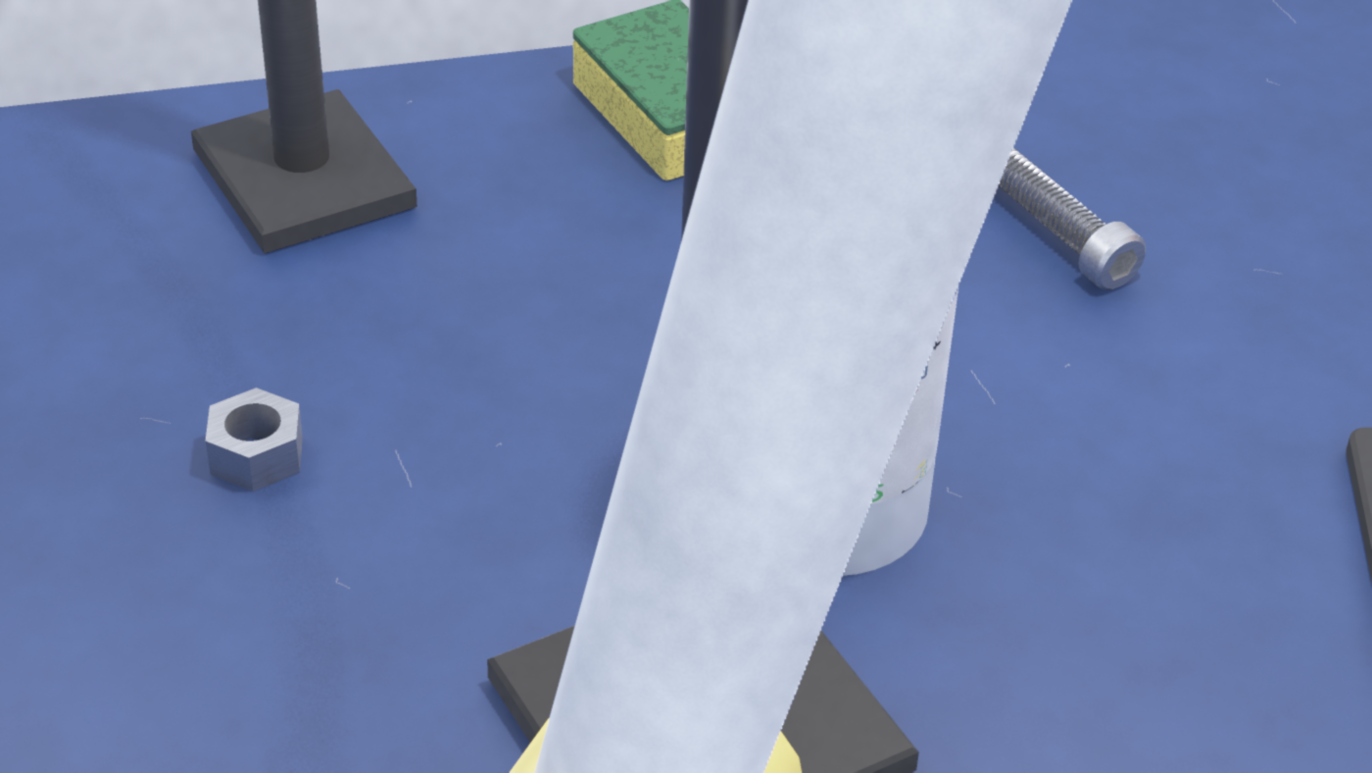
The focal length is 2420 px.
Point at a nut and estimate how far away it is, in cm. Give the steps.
Location: (257, 455)
Edge pixels: (206, 444), (301, 434)
Size in the image = sqrt((301 - 206)^2 + (444 - 434)^2) = 96 px
Physical size: about 4.1 cm
Distance from the camera = focal length * physical size / size in the image = 2420 * 4.1 / 96 = 103.4 cm
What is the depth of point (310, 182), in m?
1.181
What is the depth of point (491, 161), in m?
1.224
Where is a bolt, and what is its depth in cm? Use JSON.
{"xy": [1075, 225], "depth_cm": 116.2}
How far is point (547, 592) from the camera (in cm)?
100.2
